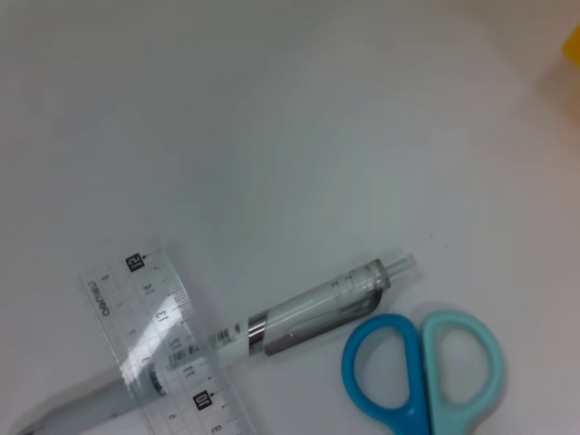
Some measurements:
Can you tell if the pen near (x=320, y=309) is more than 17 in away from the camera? No
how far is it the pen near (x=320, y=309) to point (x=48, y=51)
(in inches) 5.7 in
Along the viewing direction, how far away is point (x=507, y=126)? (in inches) 7.9 in
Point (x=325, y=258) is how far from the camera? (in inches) 7.7 in
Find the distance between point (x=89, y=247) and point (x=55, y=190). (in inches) 1.0 in
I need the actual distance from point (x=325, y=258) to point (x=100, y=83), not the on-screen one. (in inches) 4.3 in
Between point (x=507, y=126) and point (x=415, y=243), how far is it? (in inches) 2.2 in
